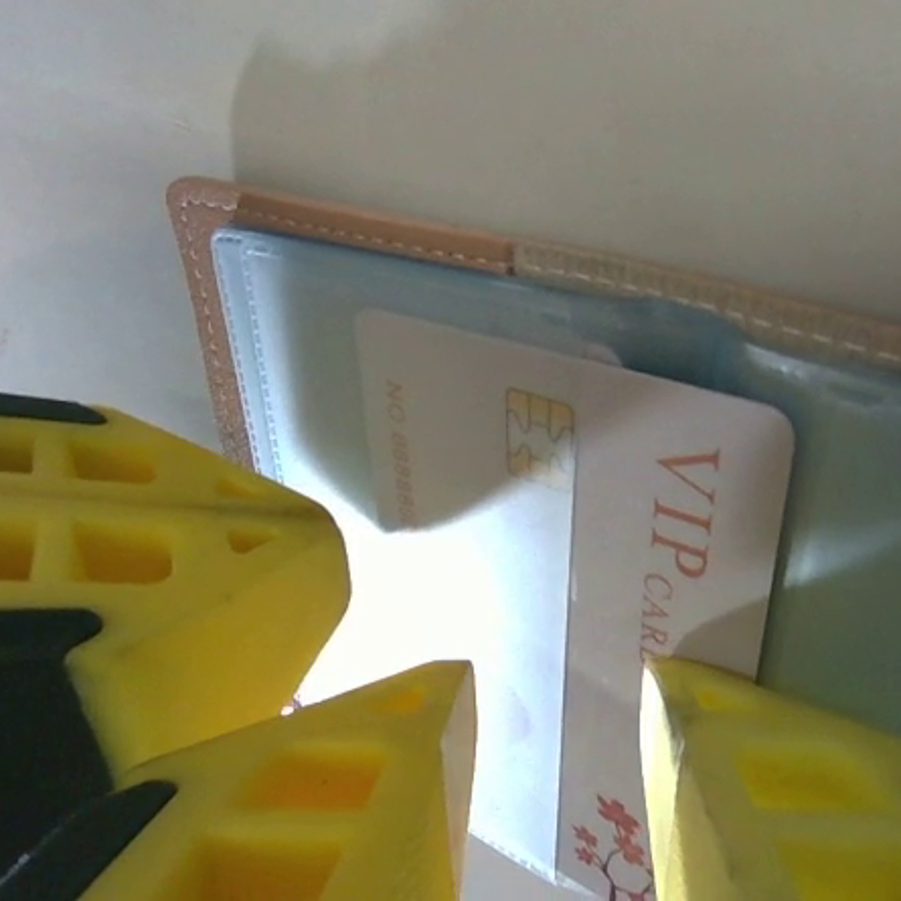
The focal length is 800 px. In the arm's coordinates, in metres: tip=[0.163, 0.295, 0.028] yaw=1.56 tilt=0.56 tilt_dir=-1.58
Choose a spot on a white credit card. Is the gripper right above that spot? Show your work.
White credit card: at (590, 505)
Going straight down, the gripper lands at: (592, 661)
Gap right in the picture ≈ -0.001 m
Gap up in the picture ≈ 0.023 m
Picture right, in the arm's axes = (cos(yaw), sin(yaw)) = (cos(1.56), sin(1.56)) = (0.011, 1.000)
Picture up, in the arm's axes = (-sin(yaw), cos(yaw)) = (-1.000, 0.011)
Move = gap right × picture right + gap up × picture up = -0.001 × (0.011, 1.000) + 0.023 × (-1.000, 0.011) = (-0.023, -0.001) m
New position = tip + move = (0.163, 0.295) + (-0.023, -0.001) = (0.140, 0.294) m
Length of the move = √((-0.023)² + (-0.001)²) = 0.023 m
Lined up (within 0.02 m)? 0.023 ≥ 0.02, so no
